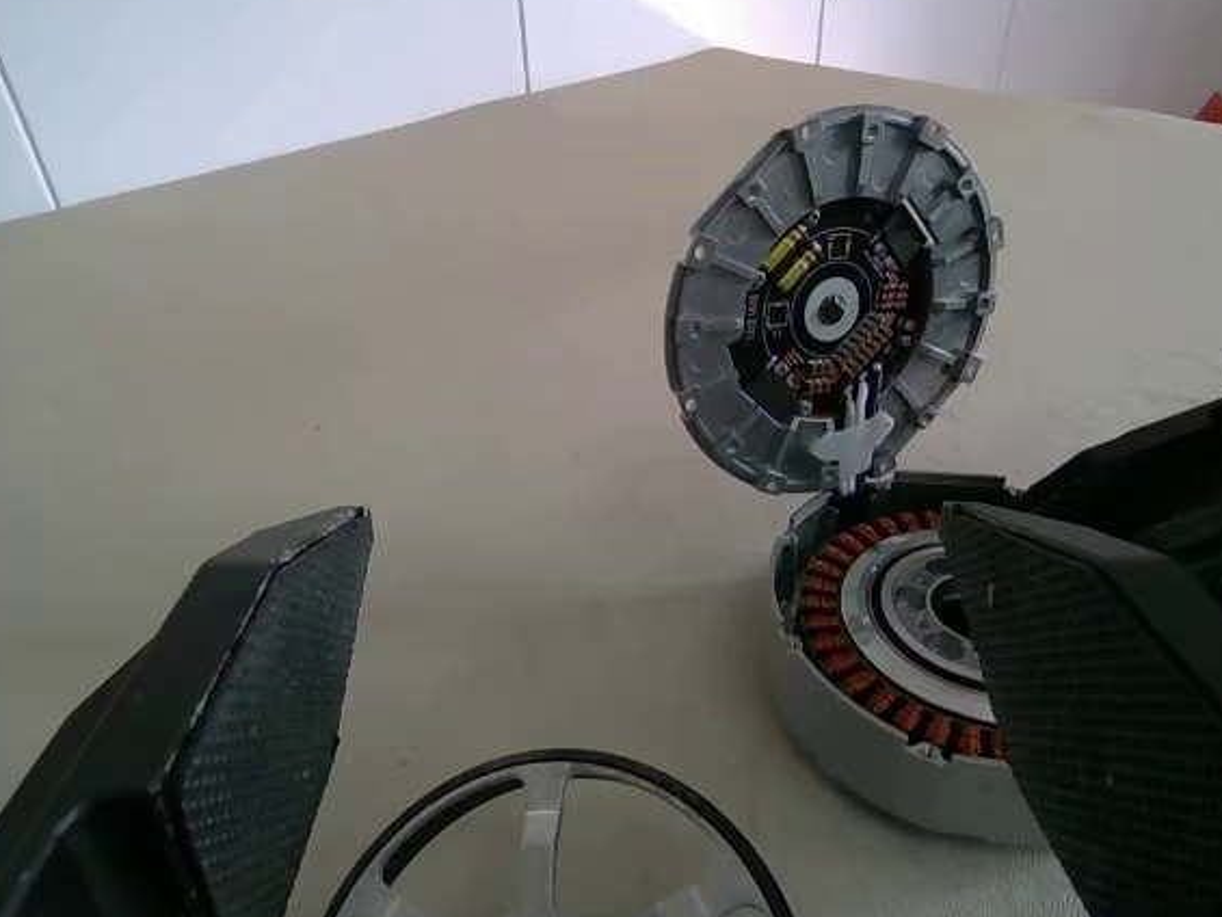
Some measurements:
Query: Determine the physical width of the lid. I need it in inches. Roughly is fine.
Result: about 3 inches
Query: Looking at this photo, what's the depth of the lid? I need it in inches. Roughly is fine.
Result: about 7 inches
